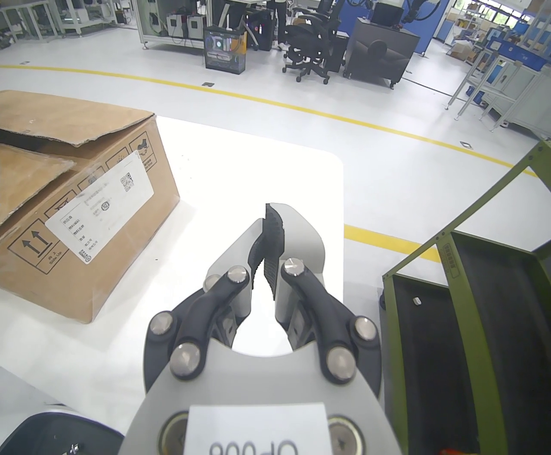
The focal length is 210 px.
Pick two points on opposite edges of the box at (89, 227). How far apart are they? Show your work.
True span: about 28.7 cm
Edge pixels: (89, 101), (89, 322)
Apparent span = 322 - 101 = 221 px
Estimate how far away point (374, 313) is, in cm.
92.8
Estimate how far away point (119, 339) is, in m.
0.25
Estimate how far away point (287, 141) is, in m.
1.73
